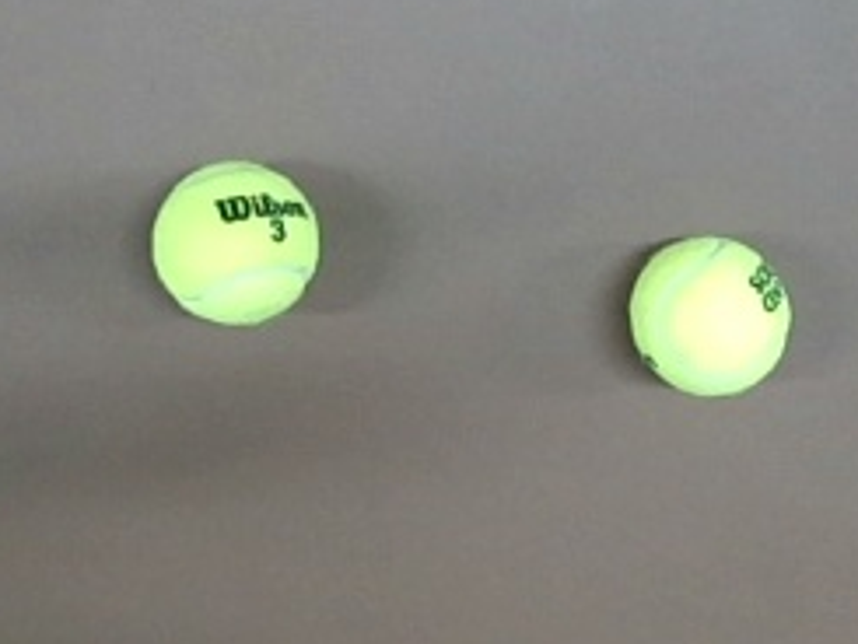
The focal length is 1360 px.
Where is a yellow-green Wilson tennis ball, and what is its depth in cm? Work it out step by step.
Location: (236, 222)
Endpoints: (152, 243), (316, 243)
Size in pixels = 316 − 152 = 164 px
Actual size ≈ 6.6 cm
Distance = focal length × actual size / size in pixels = 1360 × 6.6 / 164 = 54.7 cm
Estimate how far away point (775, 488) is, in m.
0.627
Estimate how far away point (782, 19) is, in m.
0.595
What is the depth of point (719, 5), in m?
0.593
